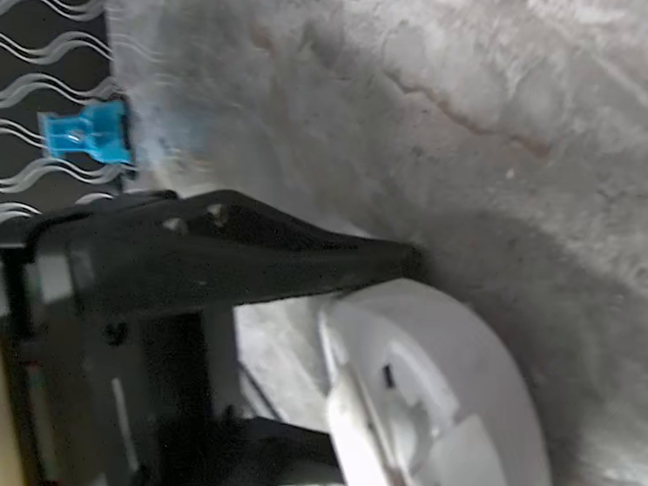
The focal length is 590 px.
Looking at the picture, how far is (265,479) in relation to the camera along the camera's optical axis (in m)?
0.206

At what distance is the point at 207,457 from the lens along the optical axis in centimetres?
20.9

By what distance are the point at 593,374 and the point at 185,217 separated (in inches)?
4.72

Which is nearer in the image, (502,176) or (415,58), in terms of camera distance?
(502,176)

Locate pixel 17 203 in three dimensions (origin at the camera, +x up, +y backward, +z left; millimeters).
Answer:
(41, -696, 310)

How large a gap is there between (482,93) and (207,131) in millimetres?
232

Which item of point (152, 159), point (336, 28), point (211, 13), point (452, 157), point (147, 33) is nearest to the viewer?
point (452, 157)

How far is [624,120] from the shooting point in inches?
3.78

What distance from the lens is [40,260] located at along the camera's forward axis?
163mm

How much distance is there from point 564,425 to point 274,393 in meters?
0.198

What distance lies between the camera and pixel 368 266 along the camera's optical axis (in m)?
0.156

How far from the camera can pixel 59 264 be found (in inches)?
6.35

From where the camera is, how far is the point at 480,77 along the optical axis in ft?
0.426

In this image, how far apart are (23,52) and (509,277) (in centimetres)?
66.2

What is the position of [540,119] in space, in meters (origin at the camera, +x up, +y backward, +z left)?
(0.024, -0.115, -0.045)

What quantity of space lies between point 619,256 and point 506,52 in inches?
1.91

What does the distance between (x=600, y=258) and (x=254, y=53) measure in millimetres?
188

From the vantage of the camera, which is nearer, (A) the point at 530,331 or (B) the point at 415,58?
(A) the point at 530,331

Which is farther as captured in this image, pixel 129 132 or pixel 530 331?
pixel 129 132

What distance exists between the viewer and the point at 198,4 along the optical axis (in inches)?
12.69

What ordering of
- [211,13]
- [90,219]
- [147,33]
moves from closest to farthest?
1. [90,219]
2. [211,13]
3. [147,33]

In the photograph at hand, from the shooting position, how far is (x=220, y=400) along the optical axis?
0.707ft

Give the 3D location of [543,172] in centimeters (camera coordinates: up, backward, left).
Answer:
(1.4, -11.6, -4.6)
